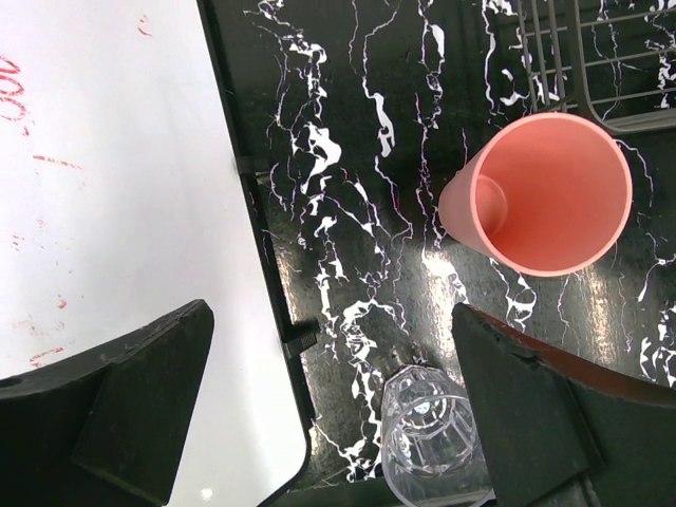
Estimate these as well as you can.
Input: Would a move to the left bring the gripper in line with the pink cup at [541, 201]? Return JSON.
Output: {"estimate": false}
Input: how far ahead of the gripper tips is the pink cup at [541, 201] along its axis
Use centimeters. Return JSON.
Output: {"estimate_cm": 13.6}
